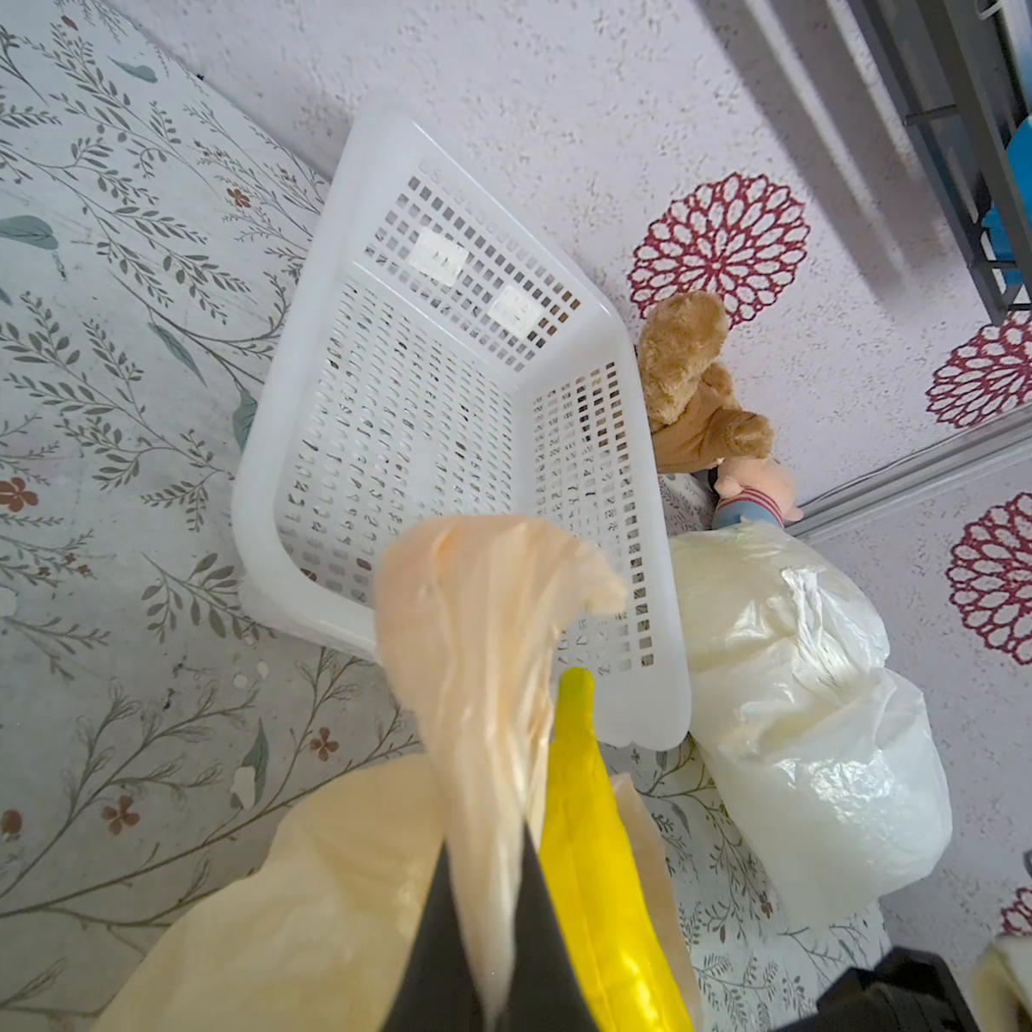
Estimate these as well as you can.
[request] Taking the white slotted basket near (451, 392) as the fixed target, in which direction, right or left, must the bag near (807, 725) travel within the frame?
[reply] Left
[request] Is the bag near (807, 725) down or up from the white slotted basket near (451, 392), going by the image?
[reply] Down
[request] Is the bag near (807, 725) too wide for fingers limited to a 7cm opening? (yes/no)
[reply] Yes
